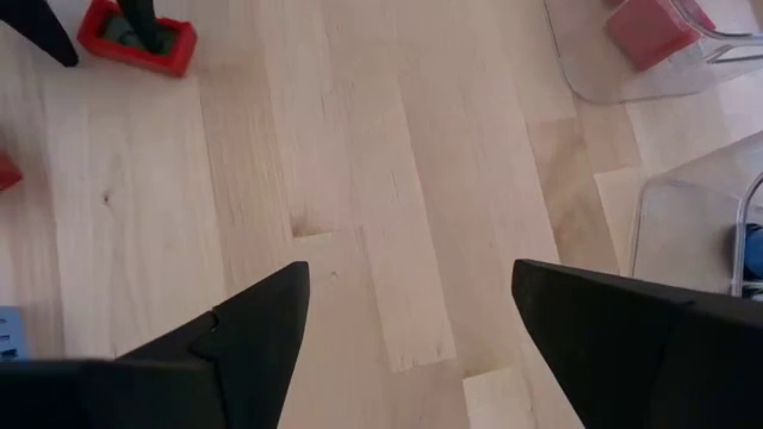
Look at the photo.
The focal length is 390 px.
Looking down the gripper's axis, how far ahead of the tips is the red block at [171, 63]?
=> The red block at [171, 63]: 18 cm.
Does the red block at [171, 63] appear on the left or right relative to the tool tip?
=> For the red block at [171, 63], it's left.
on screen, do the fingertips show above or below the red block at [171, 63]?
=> In the image, the fingertips are below the red block at [171, 63].
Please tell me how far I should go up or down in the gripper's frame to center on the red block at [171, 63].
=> A correction of 6 cm up.
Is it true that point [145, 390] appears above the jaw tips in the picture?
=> No.
